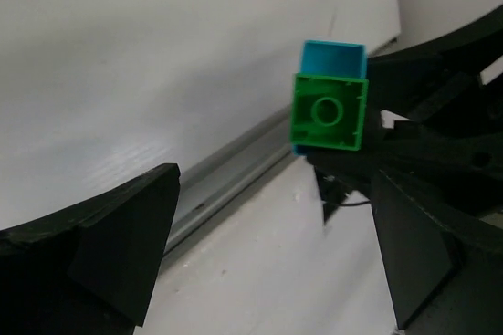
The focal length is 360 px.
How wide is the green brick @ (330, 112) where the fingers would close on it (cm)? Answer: 3.1 cm
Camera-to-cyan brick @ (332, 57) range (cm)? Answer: 18.4 cm
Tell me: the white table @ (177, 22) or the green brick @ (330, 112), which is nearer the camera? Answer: The green brick
